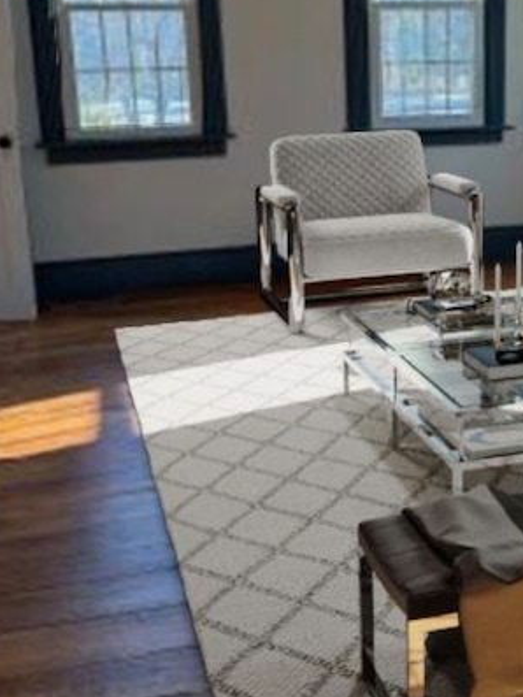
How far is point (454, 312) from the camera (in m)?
3.883
